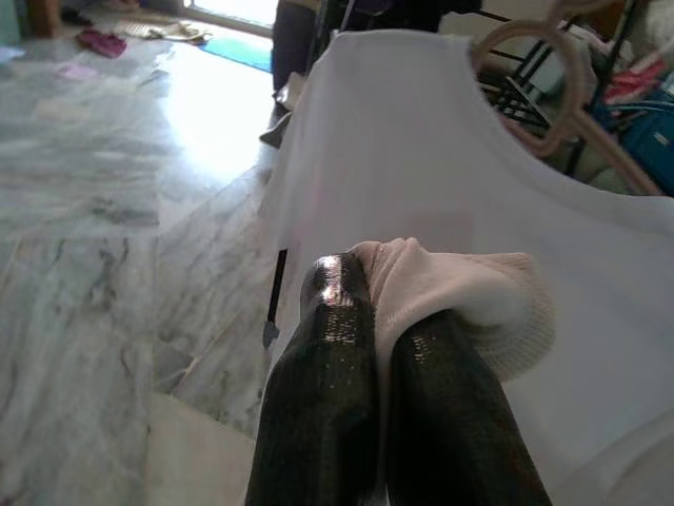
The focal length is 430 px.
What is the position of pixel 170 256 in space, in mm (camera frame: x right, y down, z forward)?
(-418, 8, 1033)

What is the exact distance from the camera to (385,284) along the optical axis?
75 millimetres

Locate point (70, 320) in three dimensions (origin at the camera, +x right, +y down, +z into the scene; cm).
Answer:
(-54.7, 13.6, 85.0)

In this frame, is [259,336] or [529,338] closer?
[529,338]

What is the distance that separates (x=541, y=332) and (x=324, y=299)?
49 millimetres

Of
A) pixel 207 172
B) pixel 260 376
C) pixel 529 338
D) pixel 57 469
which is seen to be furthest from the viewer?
pixel 207 172

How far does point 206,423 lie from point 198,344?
0.17 meters

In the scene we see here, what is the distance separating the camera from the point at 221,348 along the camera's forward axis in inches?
35.05

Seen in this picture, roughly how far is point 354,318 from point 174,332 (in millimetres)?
911

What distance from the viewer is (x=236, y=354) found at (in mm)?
889

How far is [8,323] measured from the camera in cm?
82.0

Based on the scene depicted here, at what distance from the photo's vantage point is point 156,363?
834mm

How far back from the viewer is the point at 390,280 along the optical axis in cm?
7.5

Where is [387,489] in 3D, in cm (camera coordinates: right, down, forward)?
(0.7, 3.6, 6.5)

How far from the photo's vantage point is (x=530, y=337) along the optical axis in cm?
8.6

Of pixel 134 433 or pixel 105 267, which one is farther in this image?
pixel 105 267

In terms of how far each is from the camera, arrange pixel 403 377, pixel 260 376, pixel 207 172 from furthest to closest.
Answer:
pixel 207 172
pixel 260 376
pixel 403 377

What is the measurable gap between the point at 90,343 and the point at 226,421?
1.030 ft

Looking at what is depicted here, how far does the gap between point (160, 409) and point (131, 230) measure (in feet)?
1.61

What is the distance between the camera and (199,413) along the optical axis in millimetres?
786

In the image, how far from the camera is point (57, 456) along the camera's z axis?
2.229ft

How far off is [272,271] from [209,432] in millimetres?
426

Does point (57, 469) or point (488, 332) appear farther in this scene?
point (57, 469)
